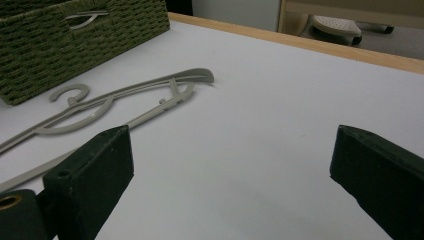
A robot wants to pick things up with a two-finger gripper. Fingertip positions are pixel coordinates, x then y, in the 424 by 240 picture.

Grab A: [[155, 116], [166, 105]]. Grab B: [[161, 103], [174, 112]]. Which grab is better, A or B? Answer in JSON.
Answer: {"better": "B", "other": "too_narrow"}

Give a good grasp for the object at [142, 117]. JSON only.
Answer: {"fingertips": [[162, 100], [182, 109]]}

